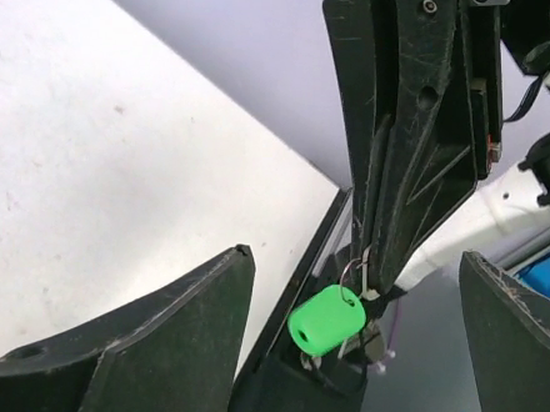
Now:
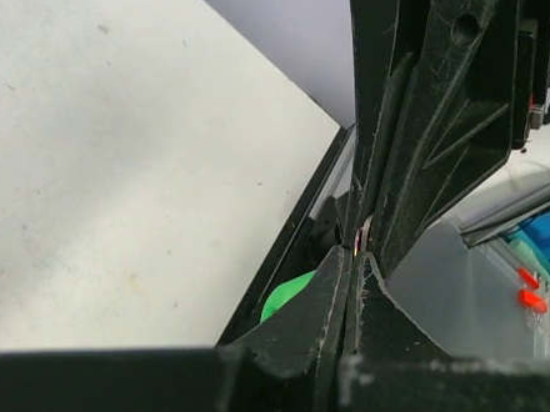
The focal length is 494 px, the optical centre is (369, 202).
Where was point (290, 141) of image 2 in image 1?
[292, 204]
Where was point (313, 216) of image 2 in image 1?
[316, 273]
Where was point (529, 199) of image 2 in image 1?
[525, 247]
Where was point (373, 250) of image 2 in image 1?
moved
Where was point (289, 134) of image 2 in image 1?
[291, 197]
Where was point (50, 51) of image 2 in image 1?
[72, 132]
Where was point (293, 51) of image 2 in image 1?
[292, 122]
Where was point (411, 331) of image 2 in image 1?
on the gripper
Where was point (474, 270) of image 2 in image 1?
hidden
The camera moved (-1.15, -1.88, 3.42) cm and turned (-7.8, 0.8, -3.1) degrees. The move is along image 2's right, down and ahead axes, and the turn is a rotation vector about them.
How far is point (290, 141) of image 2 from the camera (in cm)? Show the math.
In image 1: (292, 204)
Lens distortion: small
Without the rotation = (292, 204) rotated by (7.8, -0.8, 3.1) degrees = (286, 132)
Shift in y = 132 - 141 = -9 px, too small to triangulate
Depth ≈ 72.0 cm
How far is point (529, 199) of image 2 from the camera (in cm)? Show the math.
In image 1: (525, 247)
Lens distortion: small
Without the rotation = (525, 247) rotated by (7.8, -0.8, 3.1) degrees = (516, 188)
Shift in x = 516 - 529 = -13 px
Pixels from centre = 516 - 369 = 147 px
Depth = (focal length * move right - pixels from centre * move ahead) / shift = (494 * (-1.15) - 147 * 3.42) / (-13) = (-568.1 - 502.74) / (-13) = -1070.84 / (-13) = 82.4 cm
